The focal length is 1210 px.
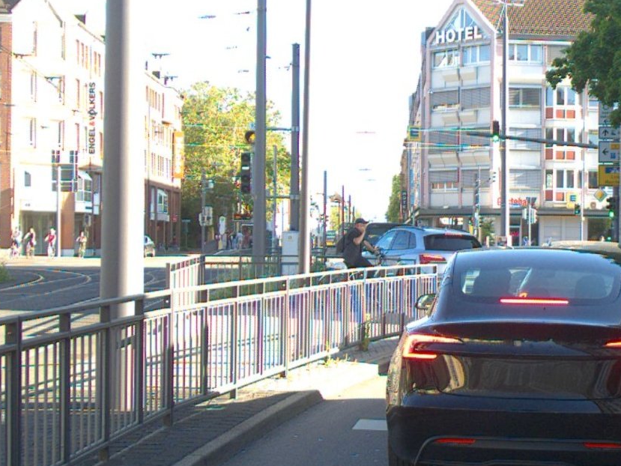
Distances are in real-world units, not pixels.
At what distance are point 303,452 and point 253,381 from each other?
7.12 feet

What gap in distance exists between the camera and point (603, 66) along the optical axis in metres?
36.6

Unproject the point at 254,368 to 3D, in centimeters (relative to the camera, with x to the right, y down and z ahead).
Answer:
(-49, 115, 1085)

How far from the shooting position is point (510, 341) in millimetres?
6836

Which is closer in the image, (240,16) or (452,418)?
(452,418)

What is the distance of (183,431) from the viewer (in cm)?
873

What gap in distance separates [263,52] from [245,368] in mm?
16451

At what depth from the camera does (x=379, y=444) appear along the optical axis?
354 inches

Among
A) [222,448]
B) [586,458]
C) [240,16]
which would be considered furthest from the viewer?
[240,16]

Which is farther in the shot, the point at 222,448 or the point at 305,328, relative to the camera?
the point at 305,328

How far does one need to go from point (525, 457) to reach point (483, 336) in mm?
690

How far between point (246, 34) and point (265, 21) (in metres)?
2.51

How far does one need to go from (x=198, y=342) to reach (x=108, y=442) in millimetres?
2102

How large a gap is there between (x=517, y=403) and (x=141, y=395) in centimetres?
275

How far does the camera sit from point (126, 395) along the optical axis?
790 cm

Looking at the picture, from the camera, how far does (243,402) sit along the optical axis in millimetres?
10126

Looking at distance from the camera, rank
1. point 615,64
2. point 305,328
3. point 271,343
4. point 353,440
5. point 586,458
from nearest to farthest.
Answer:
point 586,458 < point 353,440 < point 271,343 < point 305,328 < point 615,64

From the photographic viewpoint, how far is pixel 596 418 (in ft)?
21.5

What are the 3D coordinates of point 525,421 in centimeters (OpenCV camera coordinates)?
(121, 102, 676)

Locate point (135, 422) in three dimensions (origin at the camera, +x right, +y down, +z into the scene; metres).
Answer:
(-1.15, 1.20, 8.21)

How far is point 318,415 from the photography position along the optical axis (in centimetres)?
1038

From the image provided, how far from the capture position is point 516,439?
673 cm

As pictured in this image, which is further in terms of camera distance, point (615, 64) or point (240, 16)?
point (615, 64)
